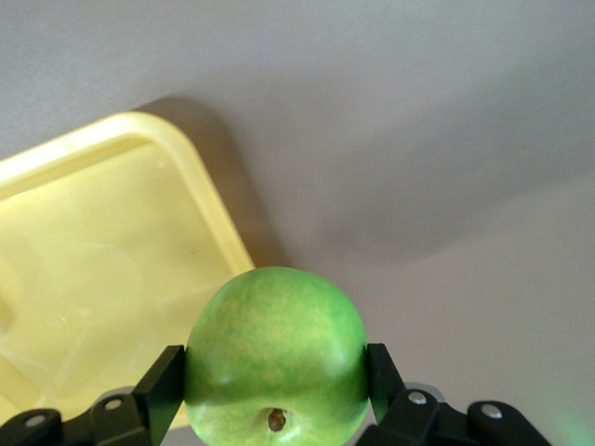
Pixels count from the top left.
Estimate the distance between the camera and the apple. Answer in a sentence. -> The apple lies at roughly 129 mm from the camera.
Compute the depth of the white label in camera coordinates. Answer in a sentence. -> This photo doesn't show any white label.
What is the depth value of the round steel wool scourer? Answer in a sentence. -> There isn't a round steel wool scourer in this view.
